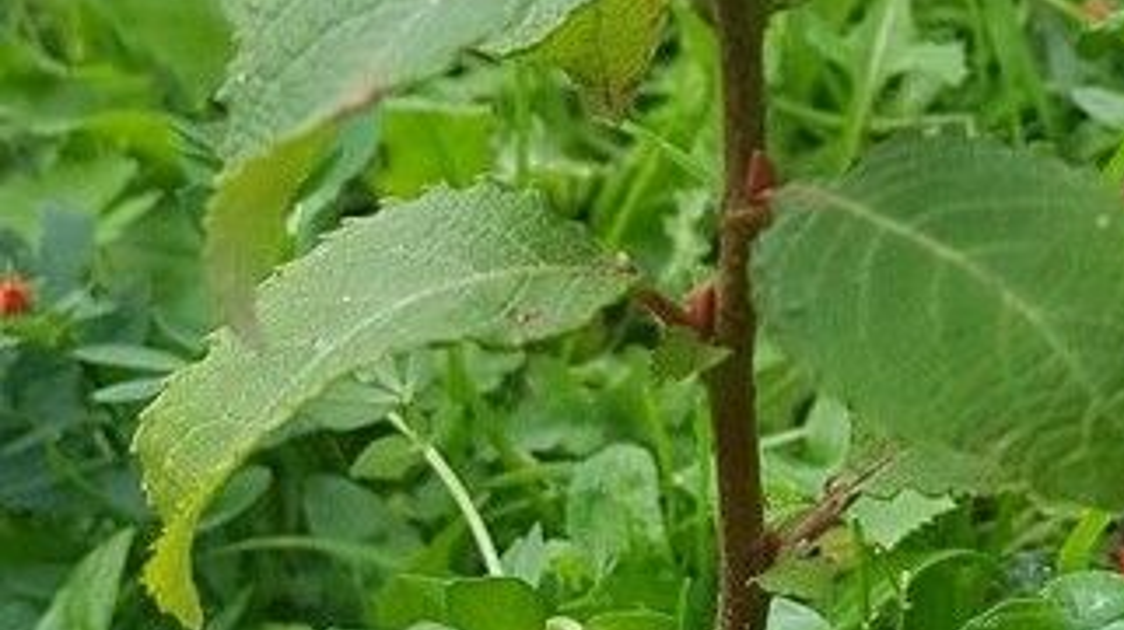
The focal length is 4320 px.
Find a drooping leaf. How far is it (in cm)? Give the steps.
Pixel: (355, 330)
Edges: (145, 477), (551, 211)
Span in pixels = sqrt((551 - 145)^2 + (477 - 211)^2) = 485 px
Physical span ≈ 5.5 cm
Distance = focal length * physical span / span in pixels = 4320 * 5.5 / 485 = 49.0 cm
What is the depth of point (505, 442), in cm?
57.8
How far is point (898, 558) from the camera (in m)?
0.553
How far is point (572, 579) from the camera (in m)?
0.549
